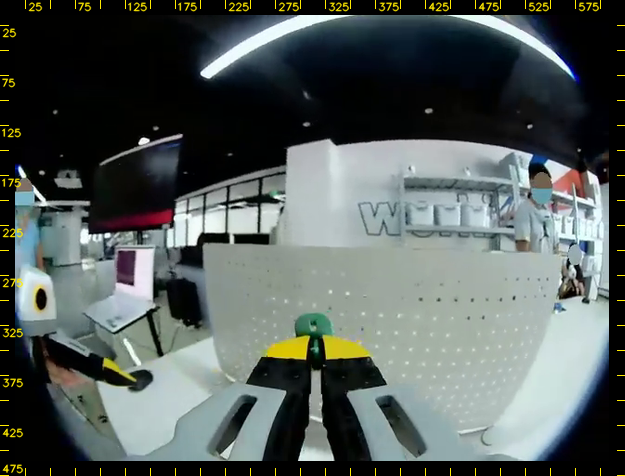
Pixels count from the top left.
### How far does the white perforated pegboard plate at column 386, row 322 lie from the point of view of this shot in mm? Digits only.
245

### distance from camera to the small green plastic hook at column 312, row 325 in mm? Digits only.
126

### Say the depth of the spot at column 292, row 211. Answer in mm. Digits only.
2852

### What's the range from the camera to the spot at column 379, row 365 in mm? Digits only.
248

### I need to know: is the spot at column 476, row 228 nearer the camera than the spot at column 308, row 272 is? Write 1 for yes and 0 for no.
0

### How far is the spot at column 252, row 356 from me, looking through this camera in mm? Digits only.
360

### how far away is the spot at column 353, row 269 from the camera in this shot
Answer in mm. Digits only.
264

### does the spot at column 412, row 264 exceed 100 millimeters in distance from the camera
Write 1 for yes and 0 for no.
1

